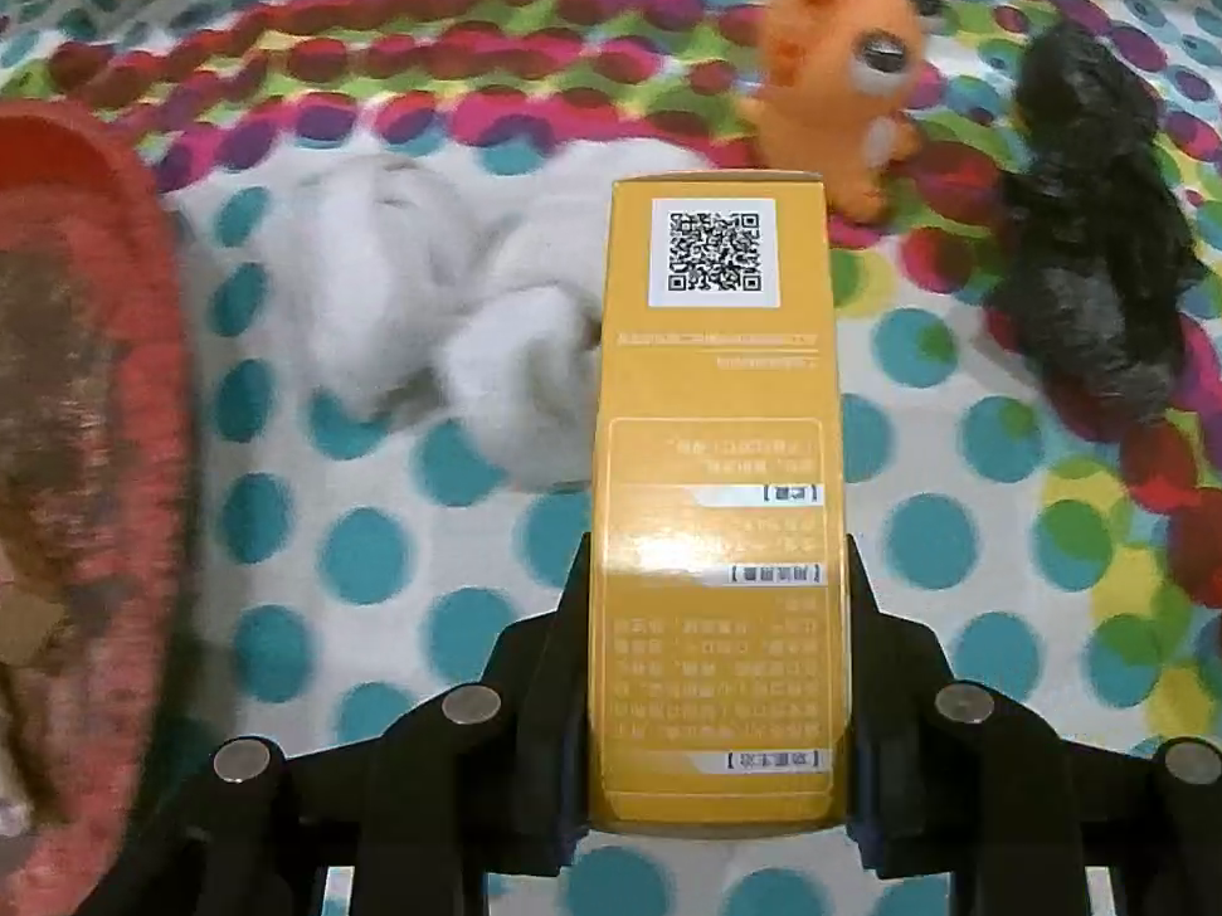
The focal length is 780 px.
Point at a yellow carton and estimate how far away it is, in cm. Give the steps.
Position in the image: (719, 581)
Opposite edges: (594, 502), (841, 502)
Apparent size = 841 - 594 = 247 px
Actual size ≈ 3.0 cm
Depth = focal length · actual size / apparent size = 780 · 3.0 / 247 = 9.5 cm
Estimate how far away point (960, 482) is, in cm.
19.0
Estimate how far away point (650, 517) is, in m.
0.091
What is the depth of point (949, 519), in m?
0.185
